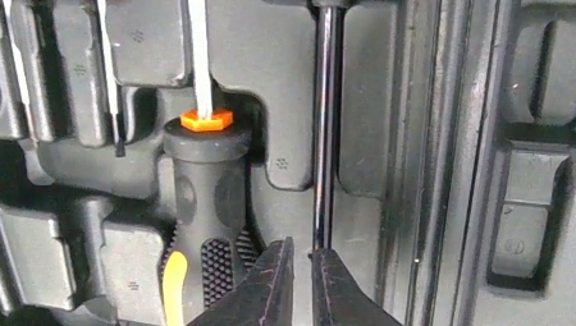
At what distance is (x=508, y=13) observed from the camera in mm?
121

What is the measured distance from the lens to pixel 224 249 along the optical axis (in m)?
0.16

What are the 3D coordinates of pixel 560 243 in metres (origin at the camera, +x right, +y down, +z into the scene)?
(0.071, 0.021, 0.140)

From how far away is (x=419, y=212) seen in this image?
145 millimetres

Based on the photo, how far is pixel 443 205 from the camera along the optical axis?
0.464 feet

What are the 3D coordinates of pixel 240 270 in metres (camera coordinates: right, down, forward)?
(-0.014, 0.033, 0.166)

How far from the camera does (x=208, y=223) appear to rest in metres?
0.16

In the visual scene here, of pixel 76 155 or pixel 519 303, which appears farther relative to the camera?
pixel 76 155

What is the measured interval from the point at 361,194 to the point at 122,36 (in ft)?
0.26

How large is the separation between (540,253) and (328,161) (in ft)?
0.21

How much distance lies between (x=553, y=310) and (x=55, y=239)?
6.15 inches

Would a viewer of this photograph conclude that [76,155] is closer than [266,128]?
No

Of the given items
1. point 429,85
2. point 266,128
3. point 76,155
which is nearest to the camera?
point 429,85

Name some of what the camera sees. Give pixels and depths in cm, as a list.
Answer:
- thin black screwdriver shaft [321, 118]: 14.5 cm

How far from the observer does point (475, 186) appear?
136mm

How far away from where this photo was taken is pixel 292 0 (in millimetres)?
140

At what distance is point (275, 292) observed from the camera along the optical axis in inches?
4.42
